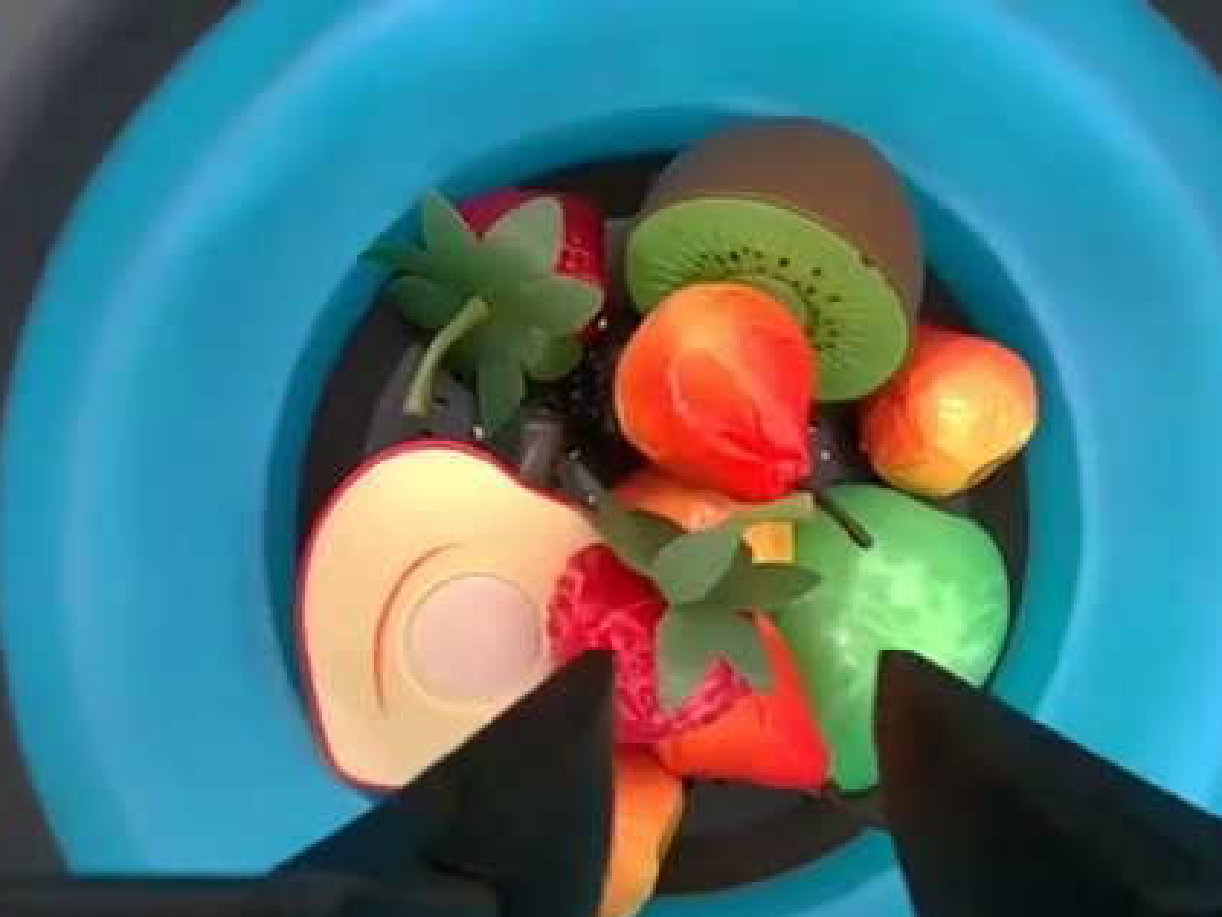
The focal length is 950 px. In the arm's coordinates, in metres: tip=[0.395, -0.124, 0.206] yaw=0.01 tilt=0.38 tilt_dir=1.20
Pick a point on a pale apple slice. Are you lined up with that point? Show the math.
Pale apple slice: at (442, 541)
Going straight down, the gripper lands at: (712, 655)
Error right in the picture: about -0.039 m
Error up in the picture: about 0.015 m
Picture right, in the arm's axes = (cos(yaw), sin(yaw)) = (cos(0.01), sin(0.01)) = (1.000, 0.010)
Picture up, in the arm's axes = (-sin(yaw), cos(yaw)) = (-0.010, 1.000)
Move = error right * picture right + error up * picture up = -0.039 * (1.000, 0.010) + 0.015 * (-0.010, 1.000) = (-0.039, 0.015) m
Goal = tip + move = (0.395, -0.124) + (-0.039, 0.015) = (0.356, -0.109) m
Distance to move = sqrt((-0.039)^2 + 0.015^2) = 0.042 m
Lined up (within 0.02 m)? 0.042 >= 0.02, so no
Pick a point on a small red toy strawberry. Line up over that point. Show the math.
Small red toy strawberry: at (500, 285)
Going straight down, the gripper lands at: (712, 655)
Error right in the picture: about -0.030 m
Error up in the picture: about 0.055 m
Picture right, in the arm's axes = (cos(yaw), sin(yaw)) = (cos(0.01), sin(0.01)) = (1.000, 0.010)
Picture up, in the arm's axes = (-sin(yaw), cos(yaw)) = (-0.010, 1.000)
Move = error right * picture right + error up * picture up = -0.030 * (1.000, 0.010) + 0.055 * (-0.010, 1.000) = (-0.031, 0.055) m
Goal = tip + move = (0.395, -0.124) + (-0.031, 0.055) = (0.364, -0.069) m
Distance to move = sqrt((-0.031)^2 + 0.055^2) = 0.063 m
Already lined up (within 0.02 m)? 0.063 >= 0.02, so no
